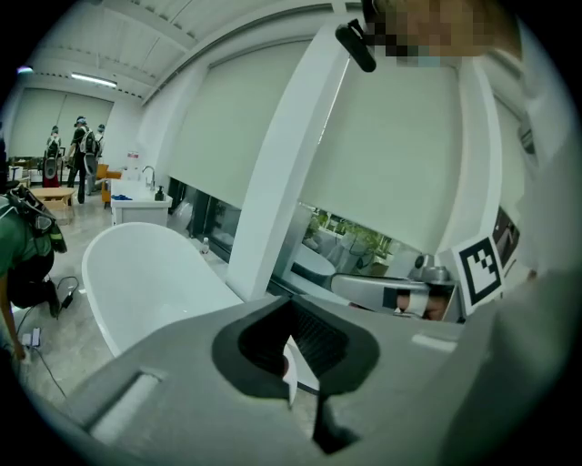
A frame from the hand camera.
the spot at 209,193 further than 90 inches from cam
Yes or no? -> no
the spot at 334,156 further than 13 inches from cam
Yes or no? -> yes
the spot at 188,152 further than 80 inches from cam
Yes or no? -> no
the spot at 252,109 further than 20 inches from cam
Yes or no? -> yes
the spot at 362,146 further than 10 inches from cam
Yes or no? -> yes
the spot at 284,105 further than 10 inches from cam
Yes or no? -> yes
